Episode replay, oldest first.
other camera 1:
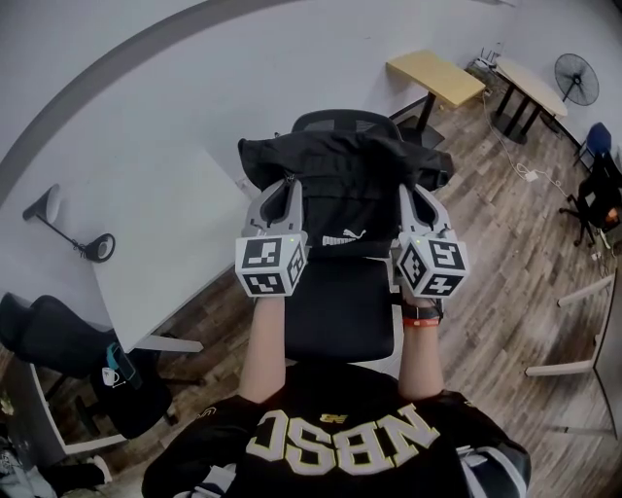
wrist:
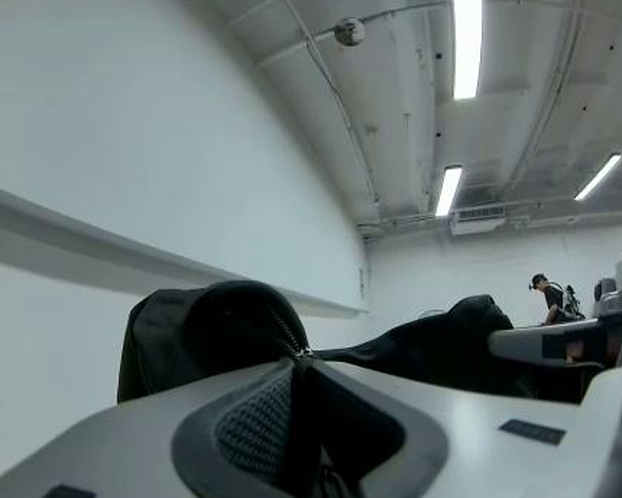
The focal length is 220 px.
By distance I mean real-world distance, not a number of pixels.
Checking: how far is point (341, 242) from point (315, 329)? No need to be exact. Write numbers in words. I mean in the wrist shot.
four feet
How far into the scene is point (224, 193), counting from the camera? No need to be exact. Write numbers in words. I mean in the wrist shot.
three feet
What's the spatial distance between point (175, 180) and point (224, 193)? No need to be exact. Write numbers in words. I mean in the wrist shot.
one foot
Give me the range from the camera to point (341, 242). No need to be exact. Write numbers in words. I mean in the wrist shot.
nine feet
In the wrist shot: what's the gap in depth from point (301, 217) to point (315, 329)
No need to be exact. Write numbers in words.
one foot
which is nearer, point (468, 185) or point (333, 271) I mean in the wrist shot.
point (333, 271)
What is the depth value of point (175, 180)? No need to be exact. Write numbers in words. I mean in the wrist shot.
two feet
